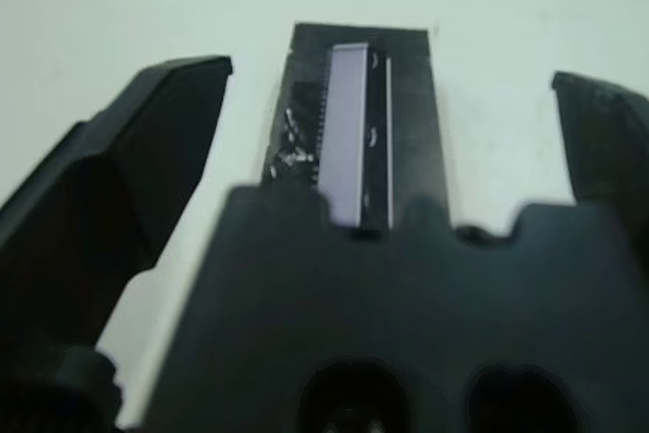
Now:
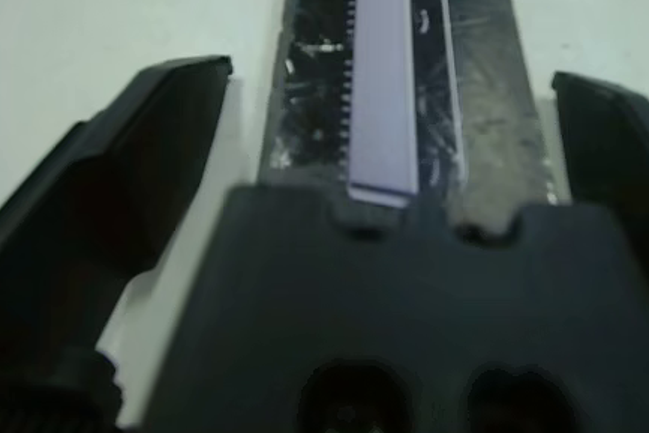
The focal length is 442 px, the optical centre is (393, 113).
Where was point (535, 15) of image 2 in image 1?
[470, 121]
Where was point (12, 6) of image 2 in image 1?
[64, 113]
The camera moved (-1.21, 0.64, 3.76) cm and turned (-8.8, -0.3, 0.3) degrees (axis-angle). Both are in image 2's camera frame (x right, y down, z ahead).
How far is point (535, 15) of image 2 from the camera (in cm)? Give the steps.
In image 1: (470, 121)
Lens distortion: small
With the camera's turn undone = (470, 121) rotated by (8.8, 0.3, -0.3) degrees = (473, 52)
Shift in x = 473 - 535 = -62 px
Pixels from centre = 473 - 393 = 80 px
Depth = (focal length * move right - pixels from centre * move ahead) / shift = (442 * (-1.21) - 80 * 3.76) / (-62) = (-534.82 - 300.8) / (-62) = -835.62 / (-62) = 13.5 cm
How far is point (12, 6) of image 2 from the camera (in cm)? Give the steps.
In image 1: (64, 113)
Lens distortion: small
With the camera's turn undone = (64, 113) rotated by (8.8, 0.3, -0.3) degrees = (64, 46)
Shift in x = 64 - 12 = 52 px
Pixels from centre = 64 - 393 = -329 px
Depth = (focal length * move right - pixels from centre * move ahead) / shift = (442 * (-1.21) - (-329) * 3.76) / 52 = (-534.82 - (-1237.04)) / 52 = 702.22 / 52 = 13.5 cm
